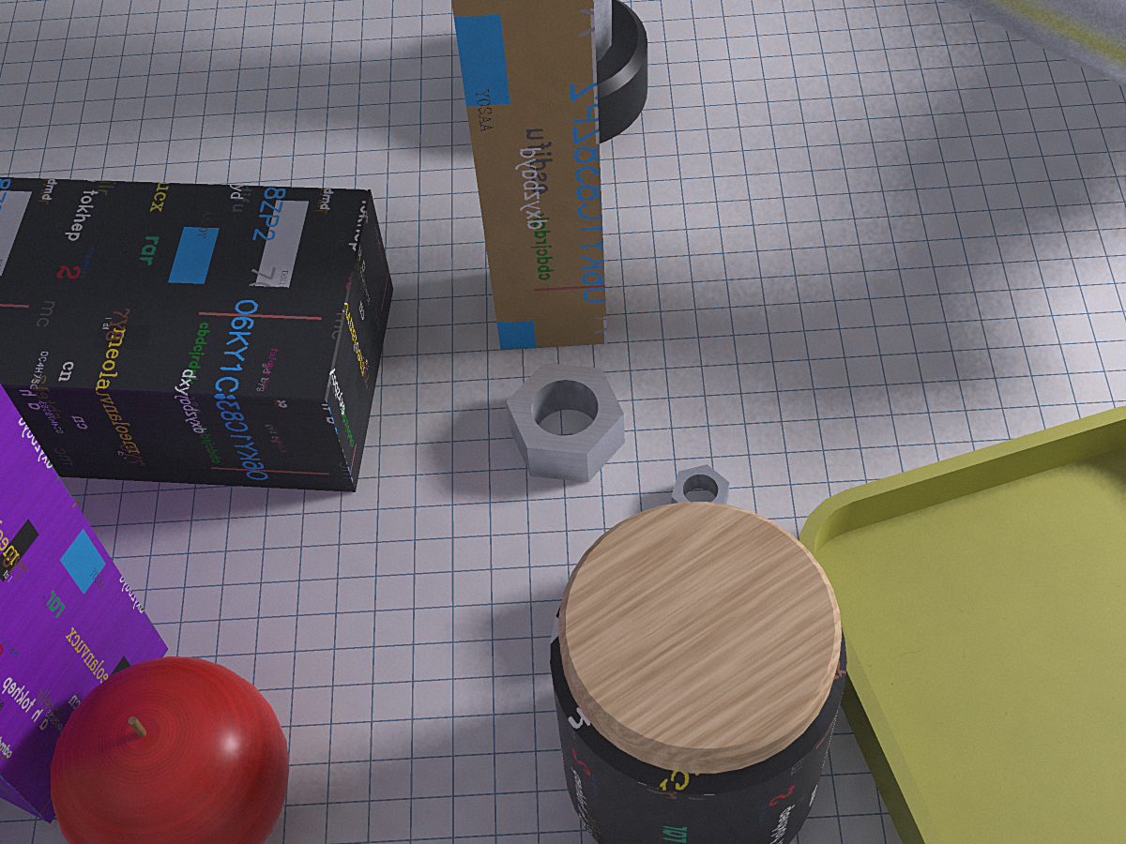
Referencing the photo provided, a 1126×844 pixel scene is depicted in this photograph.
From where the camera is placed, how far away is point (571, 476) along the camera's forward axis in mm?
569

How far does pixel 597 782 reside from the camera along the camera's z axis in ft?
1.436

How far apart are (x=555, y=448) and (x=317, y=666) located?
0.377 feet

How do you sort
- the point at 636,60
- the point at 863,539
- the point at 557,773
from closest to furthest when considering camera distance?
the point at 557,773 → the point at 863,539 → the point at 636,60

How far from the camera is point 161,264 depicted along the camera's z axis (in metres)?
0.558

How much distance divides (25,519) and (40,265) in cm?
15.8

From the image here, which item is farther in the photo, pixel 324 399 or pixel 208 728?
pixel 324 399

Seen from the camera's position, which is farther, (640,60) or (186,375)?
(640,60)

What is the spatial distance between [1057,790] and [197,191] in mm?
374

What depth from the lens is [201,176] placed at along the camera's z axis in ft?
2.183

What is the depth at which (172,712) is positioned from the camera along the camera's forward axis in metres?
0.457

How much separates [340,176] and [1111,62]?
12.64 inches

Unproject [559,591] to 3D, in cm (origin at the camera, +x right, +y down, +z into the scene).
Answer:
(-0.1, 6.1, 54.7)

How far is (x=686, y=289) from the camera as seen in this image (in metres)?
0.619

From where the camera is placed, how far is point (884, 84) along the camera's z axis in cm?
67.6

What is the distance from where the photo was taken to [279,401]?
0.524m

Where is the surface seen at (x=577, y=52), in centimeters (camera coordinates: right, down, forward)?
(0.5, -11.5, 47.5)
